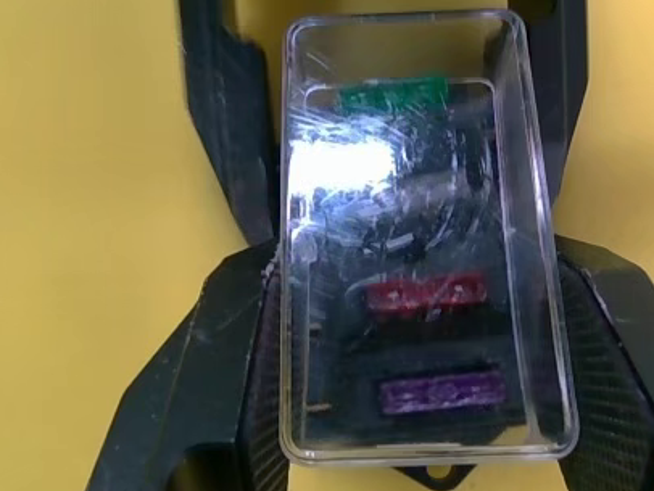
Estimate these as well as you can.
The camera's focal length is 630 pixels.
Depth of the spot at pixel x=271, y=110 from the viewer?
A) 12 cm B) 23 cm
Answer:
A)
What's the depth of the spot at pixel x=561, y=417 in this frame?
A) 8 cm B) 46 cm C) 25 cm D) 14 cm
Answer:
A)
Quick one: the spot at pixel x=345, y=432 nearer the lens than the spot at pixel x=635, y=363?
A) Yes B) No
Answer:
B)
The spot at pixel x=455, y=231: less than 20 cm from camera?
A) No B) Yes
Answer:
B)
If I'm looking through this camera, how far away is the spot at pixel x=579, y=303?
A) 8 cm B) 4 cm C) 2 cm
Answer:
A)
